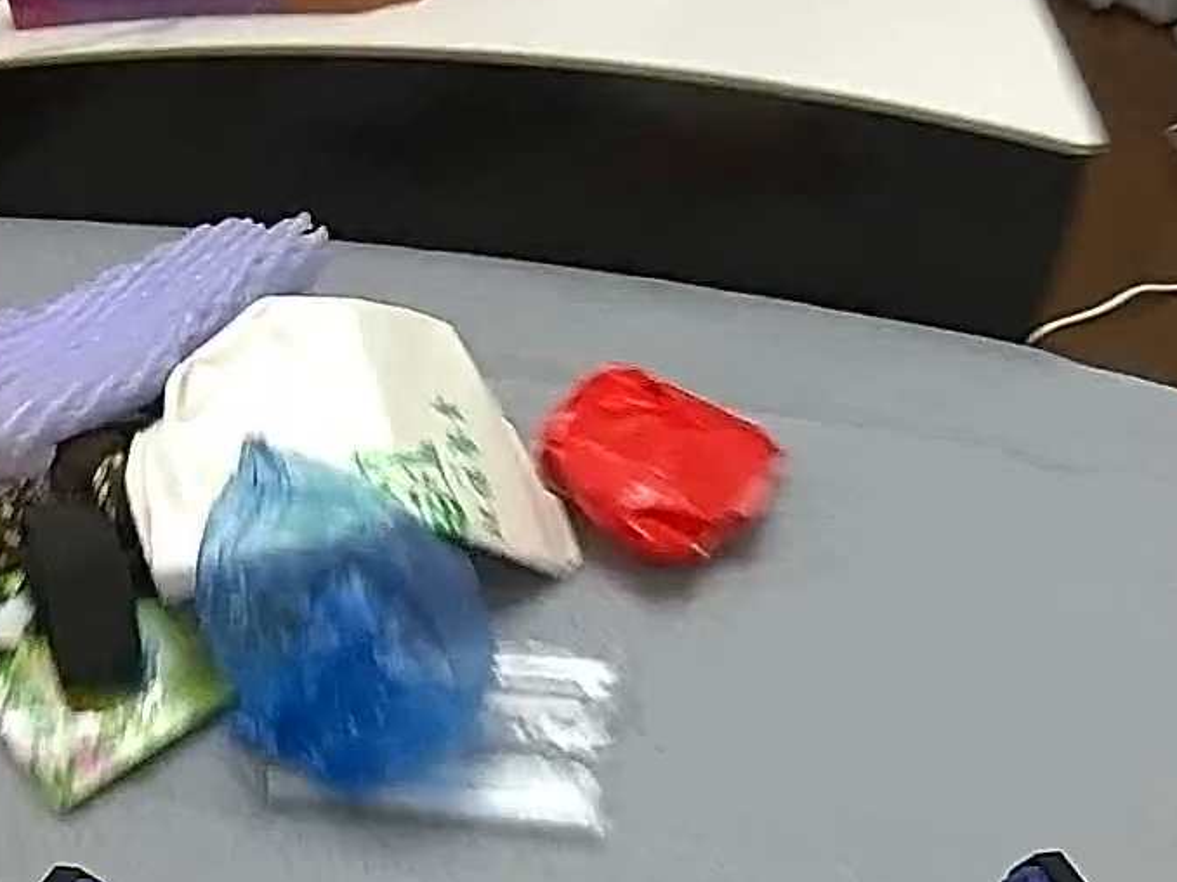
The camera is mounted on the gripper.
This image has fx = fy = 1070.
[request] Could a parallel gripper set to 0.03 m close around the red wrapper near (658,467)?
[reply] Nope
